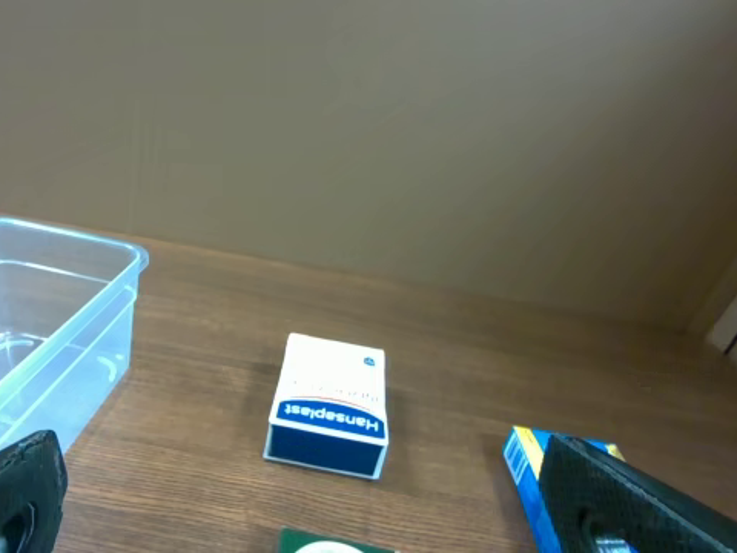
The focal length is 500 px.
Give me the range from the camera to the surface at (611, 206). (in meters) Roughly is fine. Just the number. 0.62
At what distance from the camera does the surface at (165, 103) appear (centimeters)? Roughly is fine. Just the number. 53
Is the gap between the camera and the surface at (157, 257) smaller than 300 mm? No.
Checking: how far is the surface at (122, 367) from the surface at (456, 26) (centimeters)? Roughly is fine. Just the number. 46
